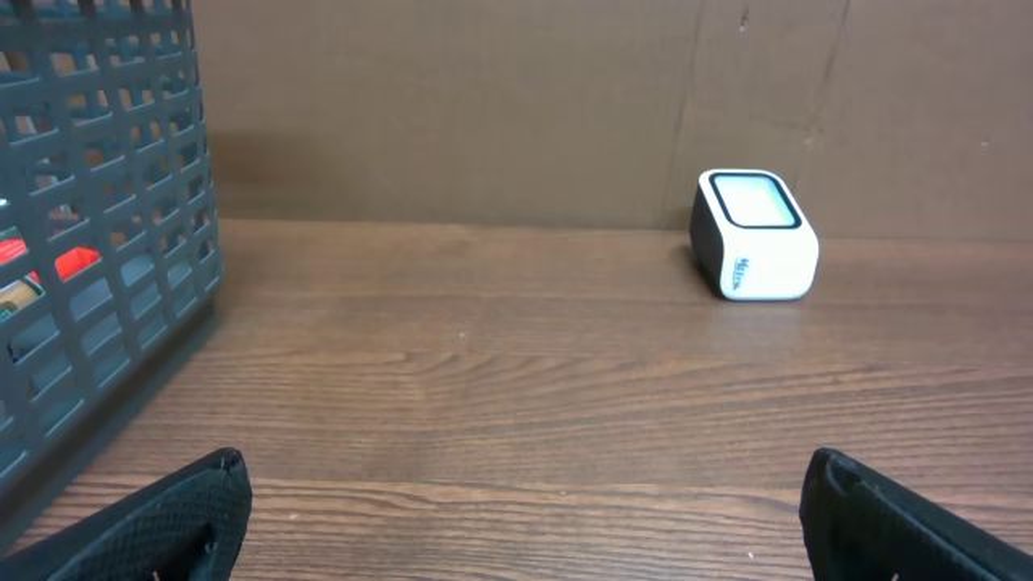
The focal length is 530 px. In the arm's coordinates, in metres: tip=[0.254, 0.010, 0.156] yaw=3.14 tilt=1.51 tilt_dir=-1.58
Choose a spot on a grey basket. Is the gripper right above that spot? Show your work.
Grey basket: at (105, 176)
Where the gripper would land: below the picture
Offset right in the picture ≈ -0.214 m
Offset up in the picture ≈ 0.201 m
Picture right, in the arm's axes = (cos(yaw), sin(yaw)) = (cos(3.14), sin(3.14)) = (-1.000, 0.002)
Picture up, in the arm's axes = (-sin(yaw), cos(yaw)) = (-0.002, -1.000)
Move = offset right · picture right + offset up · picture up = -0.214 · (-1.000, 0.002) + 0.201 · (-0.002, -1.000) = (0.214, -0.201) m
New position = tip + move = (0.254, 0.010) + (0.214, -0.201) = (0.468, -0.191) m
Length of the move = √(0.214² + (-0.201)²) = 0.294 m
Lined up (within 0.02 m)? 0.294 ≥ 0.02, so no
